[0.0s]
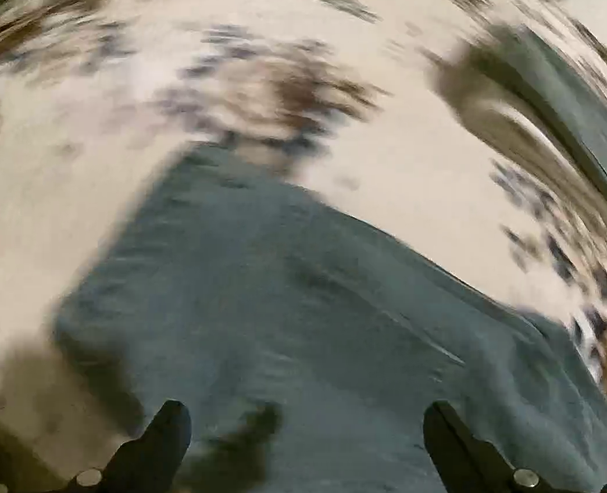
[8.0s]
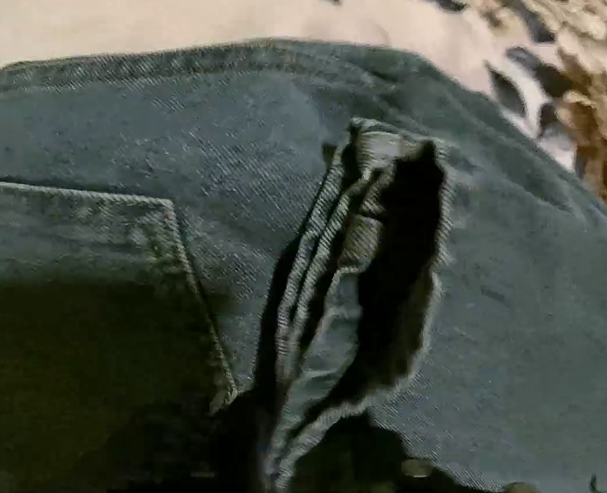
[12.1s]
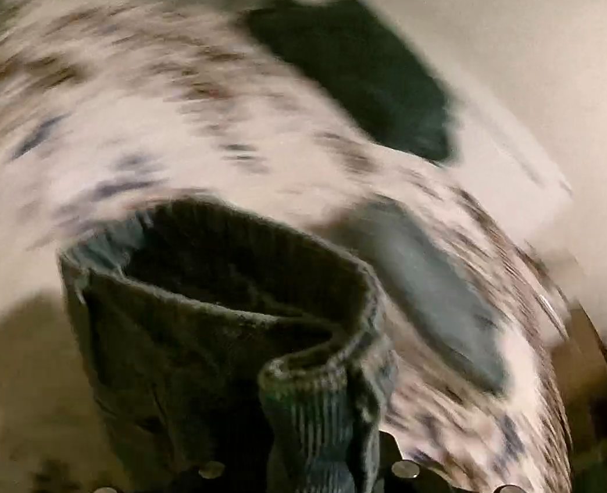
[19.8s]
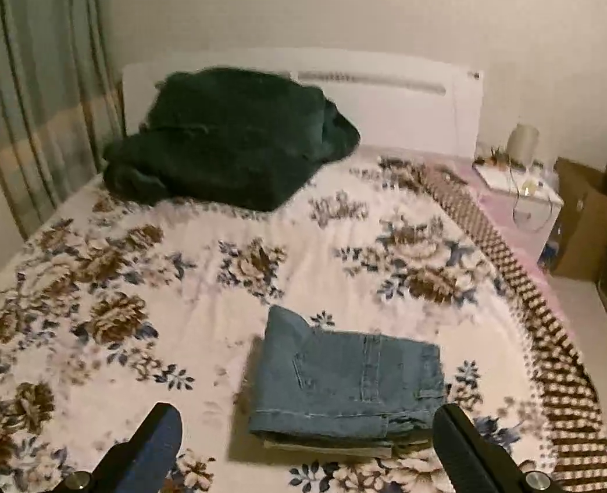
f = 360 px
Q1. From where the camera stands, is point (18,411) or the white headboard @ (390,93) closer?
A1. Closer: point (18,411)

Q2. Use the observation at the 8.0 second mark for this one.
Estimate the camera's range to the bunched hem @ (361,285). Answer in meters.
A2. 0.108 meters or so.

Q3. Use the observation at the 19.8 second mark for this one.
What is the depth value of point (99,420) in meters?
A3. The depth is 0.515 meters.

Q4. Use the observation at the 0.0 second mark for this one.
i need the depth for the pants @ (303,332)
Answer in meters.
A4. The camera is 0.211 meters from the pants @ (303,332).

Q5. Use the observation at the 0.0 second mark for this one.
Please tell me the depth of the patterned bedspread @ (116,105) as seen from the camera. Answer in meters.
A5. Roughly 0.260 meters.

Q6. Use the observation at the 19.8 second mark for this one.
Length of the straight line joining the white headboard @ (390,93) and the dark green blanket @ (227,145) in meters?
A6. It's about 0.844 meters.

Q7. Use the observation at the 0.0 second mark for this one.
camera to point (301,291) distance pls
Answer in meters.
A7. I'd estimate 0.220 meters.

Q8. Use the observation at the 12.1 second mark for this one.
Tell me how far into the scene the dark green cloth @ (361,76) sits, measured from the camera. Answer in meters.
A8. 1.064 meters from the camera.

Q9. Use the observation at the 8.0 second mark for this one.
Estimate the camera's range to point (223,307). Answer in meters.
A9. Point (223,307) sits about 0.099 meters away.

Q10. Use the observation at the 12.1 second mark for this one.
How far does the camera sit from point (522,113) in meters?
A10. Point (522,113) sits about 1.456 meters away.

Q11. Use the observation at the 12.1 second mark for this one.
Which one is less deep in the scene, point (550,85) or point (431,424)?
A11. Point (431,424) is closer to the camera.

